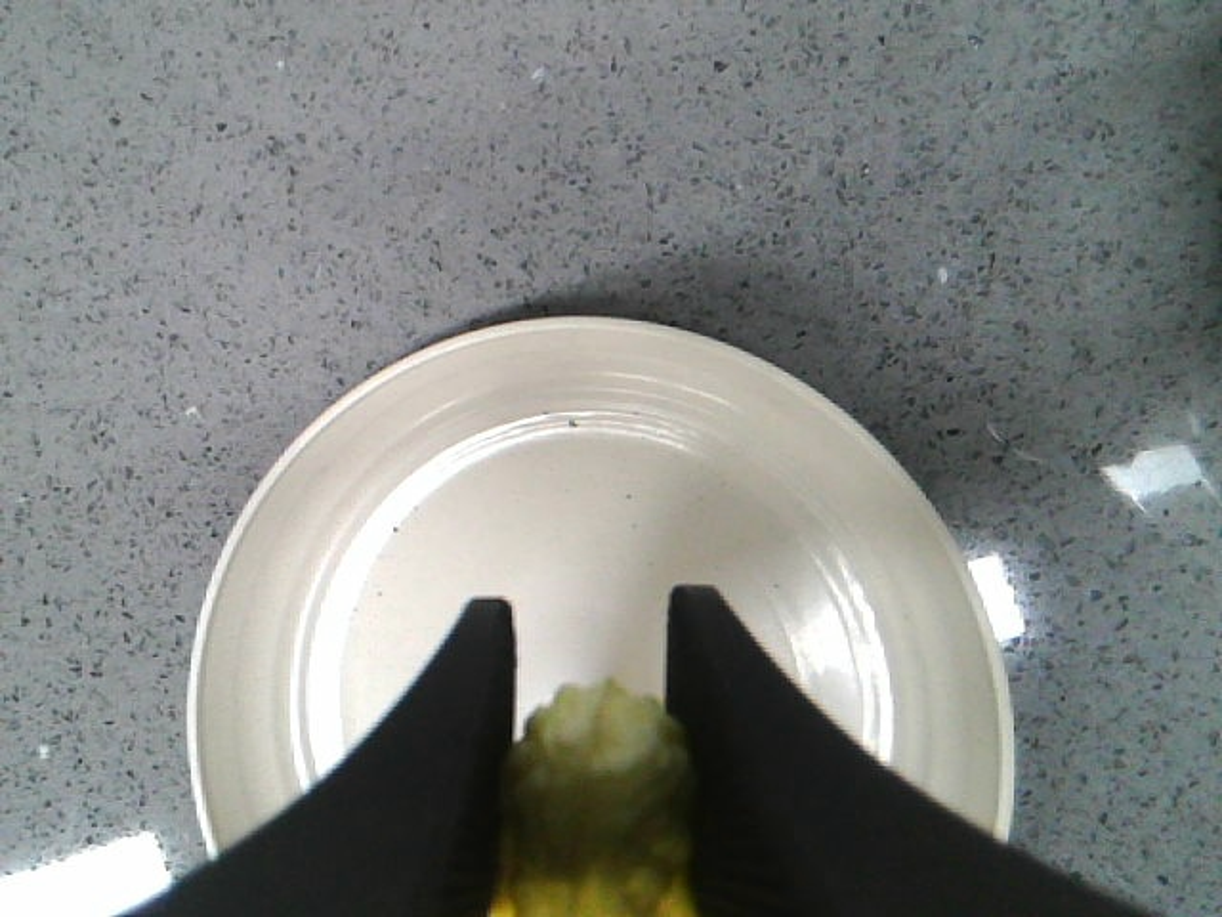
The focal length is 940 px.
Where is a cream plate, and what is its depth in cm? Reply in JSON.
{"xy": [562, 467], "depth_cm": 24.9}
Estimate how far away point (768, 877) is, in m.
0.080
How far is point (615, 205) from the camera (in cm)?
25.8
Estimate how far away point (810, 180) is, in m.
0.250
